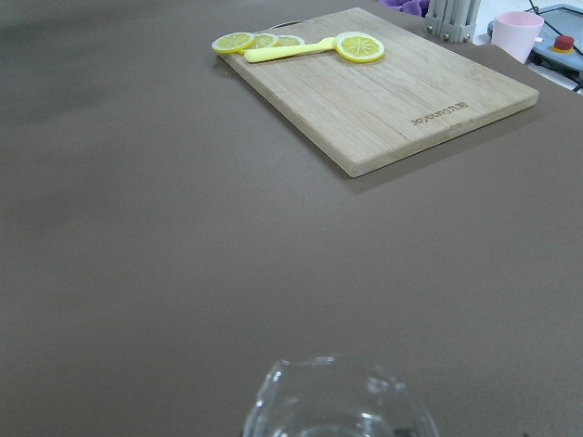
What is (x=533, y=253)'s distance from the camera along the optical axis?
312mm

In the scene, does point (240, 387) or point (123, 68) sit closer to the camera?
point (240, 387)

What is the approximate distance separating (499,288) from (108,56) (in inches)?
22.67

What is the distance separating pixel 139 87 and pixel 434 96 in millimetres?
348

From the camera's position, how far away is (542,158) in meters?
0.394

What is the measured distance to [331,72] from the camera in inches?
19.65

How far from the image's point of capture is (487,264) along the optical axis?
0.306m

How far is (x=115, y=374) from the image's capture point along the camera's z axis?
25.7 centimetres

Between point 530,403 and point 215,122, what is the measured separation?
1.222 feet

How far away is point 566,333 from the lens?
0.265 m

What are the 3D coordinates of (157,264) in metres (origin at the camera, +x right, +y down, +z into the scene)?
(-0.099, 0.034, 0.318)

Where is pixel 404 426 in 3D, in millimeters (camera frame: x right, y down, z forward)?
(59, 109, 224)

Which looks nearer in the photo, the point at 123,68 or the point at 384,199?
the point at 384,199

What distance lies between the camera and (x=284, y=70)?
1.661 ft

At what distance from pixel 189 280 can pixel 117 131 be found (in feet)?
0.764

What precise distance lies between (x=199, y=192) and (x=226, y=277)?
10.2 centimetres

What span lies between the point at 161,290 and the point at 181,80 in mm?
332

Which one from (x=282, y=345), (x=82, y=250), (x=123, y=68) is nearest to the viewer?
(x=282, y=345)

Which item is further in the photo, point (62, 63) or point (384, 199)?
point (62, 63)

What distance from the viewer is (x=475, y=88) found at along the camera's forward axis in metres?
0.458

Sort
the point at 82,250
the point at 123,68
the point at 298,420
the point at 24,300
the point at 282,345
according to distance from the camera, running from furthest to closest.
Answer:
the point at 123,68, the point at 82,250, the point at 24,300, the point at 282,345, the point at 298,420

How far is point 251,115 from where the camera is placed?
1.543ft

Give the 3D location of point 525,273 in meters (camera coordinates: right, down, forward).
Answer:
(0.164, 0.038, 0.300)
